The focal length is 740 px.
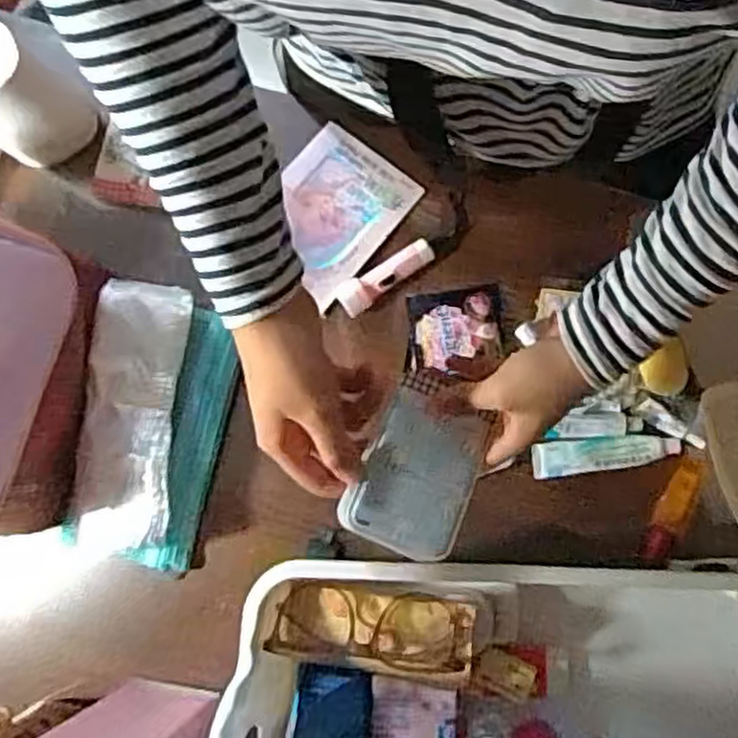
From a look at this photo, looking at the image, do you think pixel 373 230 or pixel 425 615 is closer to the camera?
pixel 425 615

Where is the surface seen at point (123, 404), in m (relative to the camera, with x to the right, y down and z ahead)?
(-0.187, 0.025, 0.633)

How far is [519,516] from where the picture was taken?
1.988ft

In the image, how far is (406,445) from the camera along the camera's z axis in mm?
459

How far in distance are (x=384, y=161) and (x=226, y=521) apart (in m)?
0.341

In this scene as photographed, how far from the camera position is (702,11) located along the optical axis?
213 millimetres

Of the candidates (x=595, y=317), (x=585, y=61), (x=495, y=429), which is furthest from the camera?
(x=495, y=429)

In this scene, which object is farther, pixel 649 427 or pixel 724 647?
pixel 649 427

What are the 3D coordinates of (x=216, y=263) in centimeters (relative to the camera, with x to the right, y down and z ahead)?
(-7.7, -5.8, 41.0)

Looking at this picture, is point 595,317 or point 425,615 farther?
point 425,615

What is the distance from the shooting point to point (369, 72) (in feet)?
1.578

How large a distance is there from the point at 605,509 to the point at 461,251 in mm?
254

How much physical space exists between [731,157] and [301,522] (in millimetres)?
454

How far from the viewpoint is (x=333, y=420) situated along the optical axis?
0.434 metres

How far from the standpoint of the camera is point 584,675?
0.561 meters

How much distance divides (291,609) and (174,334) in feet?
0.790

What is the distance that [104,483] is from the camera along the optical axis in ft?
2.059

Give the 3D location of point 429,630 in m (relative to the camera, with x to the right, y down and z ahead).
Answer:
(0.048, 0.181, 0.529)

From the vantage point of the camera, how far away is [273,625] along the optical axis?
548 millimetres

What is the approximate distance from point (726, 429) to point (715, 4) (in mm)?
439

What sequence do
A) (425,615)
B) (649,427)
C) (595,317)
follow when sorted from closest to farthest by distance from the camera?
(595,317) < (425,615) < (649,427)

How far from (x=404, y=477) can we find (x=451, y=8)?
0.923 feet

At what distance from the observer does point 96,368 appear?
2.077 ft
